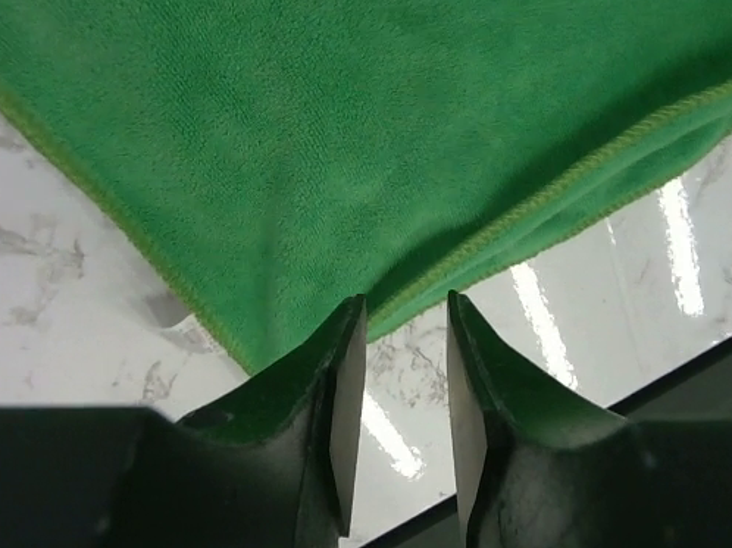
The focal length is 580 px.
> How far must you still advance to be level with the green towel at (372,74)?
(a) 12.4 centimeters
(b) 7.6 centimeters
(b) 7.6 centimeters
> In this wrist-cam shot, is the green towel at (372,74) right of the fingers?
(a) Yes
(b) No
(b) No
